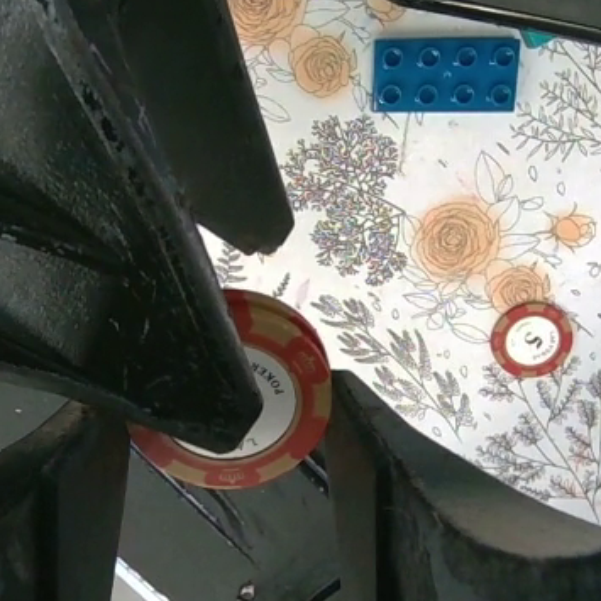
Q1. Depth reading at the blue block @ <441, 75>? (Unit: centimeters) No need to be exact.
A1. 33 cm

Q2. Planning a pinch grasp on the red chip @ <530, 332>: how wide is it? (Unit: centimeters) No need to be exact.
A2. 4 cm

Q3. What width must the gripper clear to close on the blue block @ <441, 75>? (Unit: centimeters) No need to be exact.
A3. 3 cm

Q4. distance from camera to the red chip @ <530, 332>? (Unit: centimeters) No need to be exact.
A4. 37 cm

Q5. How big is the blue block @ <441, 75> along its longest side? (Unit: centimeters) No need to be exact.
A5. 6 cm

